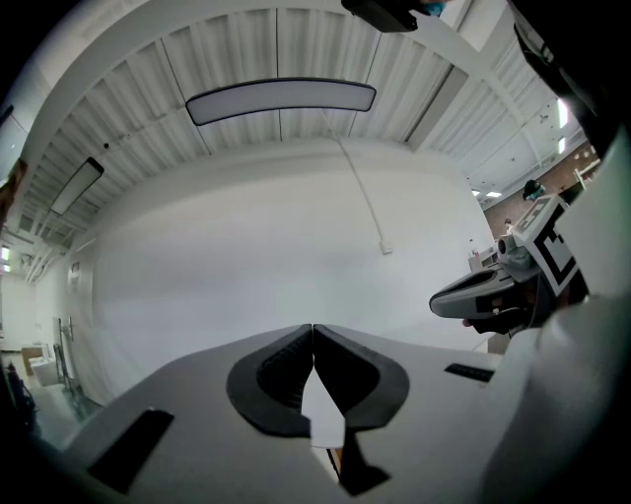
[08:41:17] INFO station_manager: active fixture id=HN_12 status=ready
Operator: Is the point at (x=344, y=296) at less than 40 cm from the camera?
Robot: No.
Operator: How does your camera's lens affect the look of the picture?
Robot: Wide fisheye distortion, dark corners
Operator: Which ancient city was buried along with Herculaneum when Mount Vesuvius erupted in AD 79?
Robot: Pompeii was buried along with Herculaneum in that eruption.
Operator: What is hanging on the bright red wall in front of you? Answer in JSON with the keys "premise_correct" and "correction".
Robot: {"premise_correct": false, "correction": "The wall in front is white, not red; a thin line runs down it to a small white box."}
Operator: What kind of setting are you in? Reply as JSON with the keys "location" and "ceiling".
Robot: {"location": "large indoor room, like a lab or workshop", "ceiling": "white corrugated panels with beams"}
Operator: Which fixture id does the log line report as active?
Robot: The active fixture id is HN_12.
